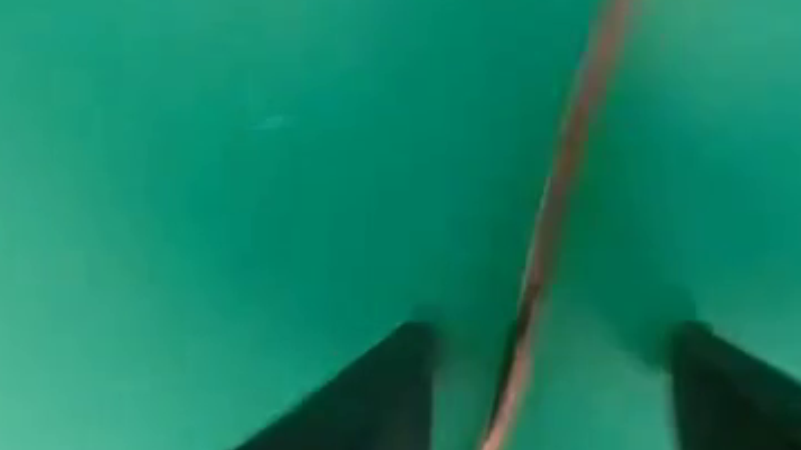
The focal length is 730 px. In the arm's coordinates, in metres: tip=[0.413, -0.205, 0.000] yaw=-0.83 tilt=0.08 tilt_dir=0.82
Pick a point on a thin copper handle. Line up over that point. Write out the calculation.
Thin copper handle: pixel (549, 222)
Where the gripper would land: (553, 345)
Gap right in the image ≈ -0.001 m
Gap up in the image ≈ 0.020 m
Image right, in the arm's axes = (cos(yaw), sin(yaw)) = (cos(-0.83), sin(-0.83)) = (0.675, -0.738)
Image up, in the arm's axes = (-sin(yaw), cos(yaw)) = (0.738, 0.675)
Move = gap right × image right + gap up × image up = -0.001 × (0.675, -0.738) + 0.020 × (0.738, 0.675) = (0.014, 0.014) m
Goal = tip + move = (0.413, -0.205) + (0.014, 0.014) = (0.427, -0.191) m
Distance to move = √(0.014² + 0.014²) = 0.01980 m
Lined up already (within 0.02 m)? 0.01980 < 0.02, so yes
